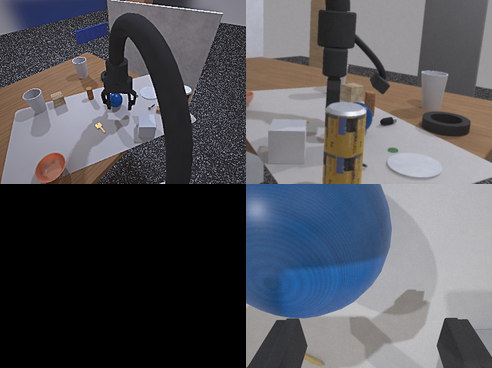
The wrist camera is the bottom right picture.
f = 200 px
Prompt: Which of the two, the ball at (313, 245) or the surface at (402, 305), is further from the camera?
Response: The surface at (402, 305).

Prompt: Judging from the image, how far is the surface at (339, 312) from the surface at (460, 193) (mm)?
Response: Roughly 111 mm in a straight line.

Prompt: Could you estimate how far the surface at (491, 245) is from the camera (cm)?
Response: It's about 11.7 cm away.

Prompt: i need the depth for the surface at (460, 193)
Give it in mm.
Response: Approximately 101 mm.

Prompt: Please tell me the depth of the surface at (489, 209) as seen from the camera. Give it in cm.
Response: About 10.5 cm.

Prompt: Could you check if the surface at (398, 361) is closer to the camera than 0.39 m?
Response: yep

